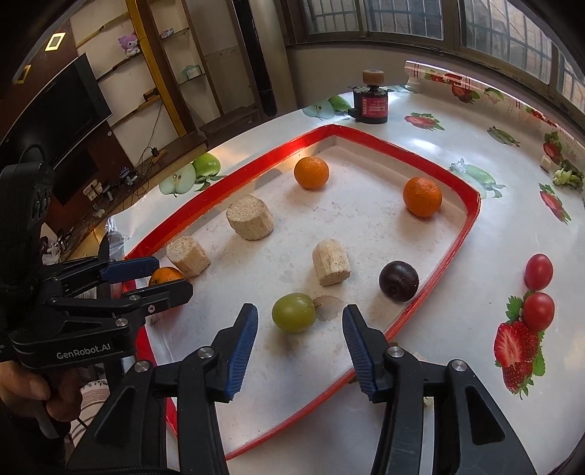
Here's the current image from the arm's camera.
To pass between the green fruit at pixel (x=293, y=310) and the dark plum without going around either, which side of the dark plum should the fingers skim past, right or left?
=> left
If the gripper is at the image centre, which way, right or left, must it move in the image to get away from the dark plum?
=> left
